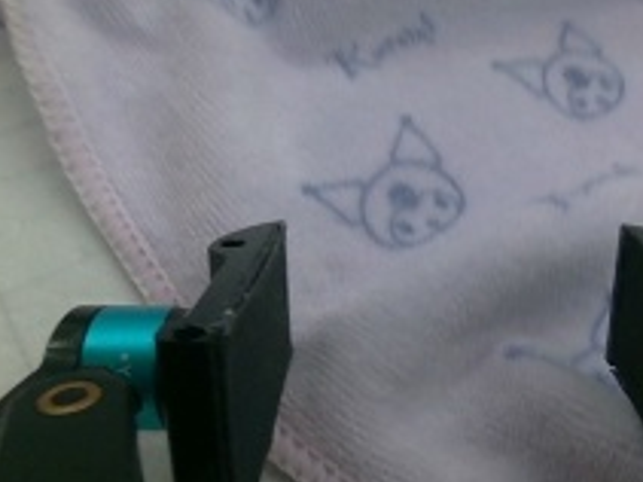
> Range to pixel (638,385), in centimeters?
8.4
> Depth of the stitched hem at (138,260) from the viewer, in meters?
0.100
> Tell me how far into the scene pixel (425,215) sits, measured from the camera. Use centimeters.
10.3
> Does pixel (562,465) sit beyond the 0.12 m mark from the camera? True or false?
false
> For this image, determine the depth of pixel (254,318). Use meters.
0.078
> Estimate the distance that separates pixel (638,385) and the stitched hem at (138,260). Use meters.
0.072
